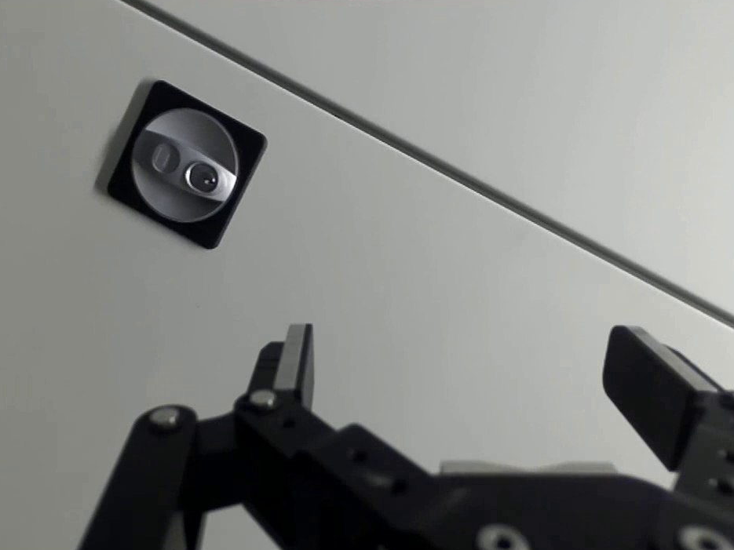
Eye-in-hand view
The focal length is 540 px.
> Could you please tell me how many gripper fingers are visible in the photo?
Two
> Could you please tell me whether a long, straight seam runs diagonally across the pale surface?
Yes, it does.
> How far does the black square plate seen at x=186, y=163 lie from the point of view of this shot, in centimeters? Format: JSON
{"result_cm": 32.8}
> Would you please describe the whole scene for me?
A pale grey panelled surface fills the view, with a dark line crossing it diagonally. A round silver fitting in a black square surround sits at the upper left. Parts of a black mechanical gripper reach in from the bottom.
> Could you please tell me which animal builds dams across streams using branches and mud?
The beaver
